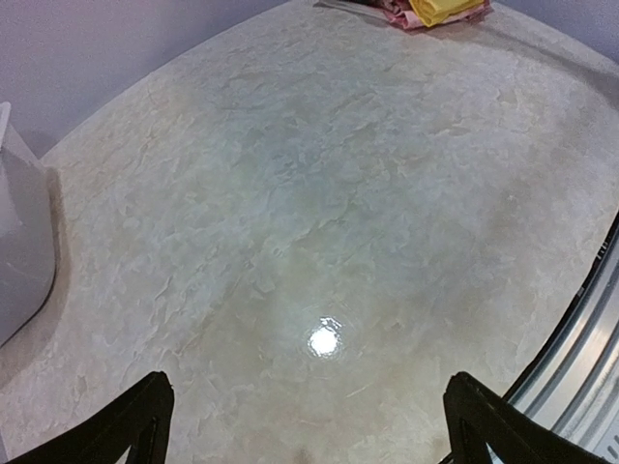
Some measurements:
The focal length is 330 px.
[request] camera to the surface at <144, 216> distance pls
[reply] Maybe 34.3 cm.
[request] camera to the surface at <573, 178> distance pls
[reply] Maybe 27.5 cm.
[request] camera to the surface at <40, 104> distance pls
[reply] Maybe 44.0 cm.
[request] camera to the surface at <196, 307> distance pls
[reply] Maybe 27.5 cm.
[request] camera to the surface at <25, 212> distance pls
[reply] Maybe 28.7 cm.
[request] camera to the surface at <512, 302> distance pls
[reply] Maybe 22.9 cm.
